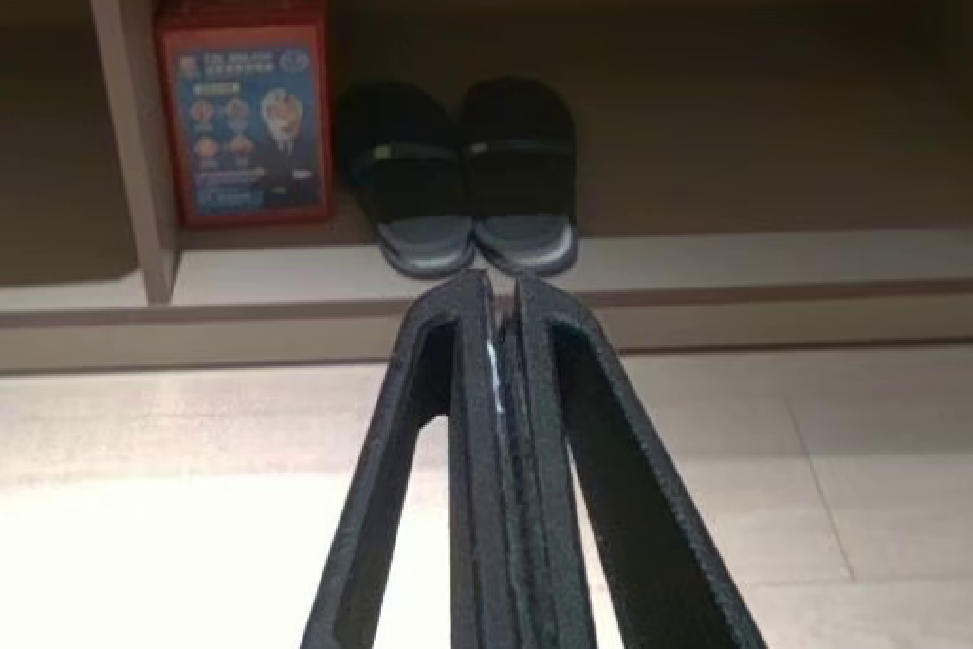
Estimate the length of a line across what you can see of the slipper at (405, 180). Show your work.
True span ≈ 9.9 cm
Edges: (352, 188), (461, 172)
Span in pixels = √((461 − 352)² + (188 − 172)²) = 110 px
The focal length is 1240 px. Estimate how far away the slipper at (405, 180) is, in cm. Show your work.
Distance from the camera = focal length × true span ÷ span in pixels = 1240 × 9.9 ÷ 110 = 111.6 cm
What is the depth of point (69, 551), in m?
0.94
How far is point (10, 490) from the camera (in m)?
0.99
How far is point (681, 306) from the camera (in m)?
1.06
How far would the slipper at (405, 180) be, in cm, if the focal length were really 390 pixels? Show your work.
Distance from the camera = focal length × true span ÷ span in pixels = 390 × 9.9 ÷ 110 = 35.1 cm
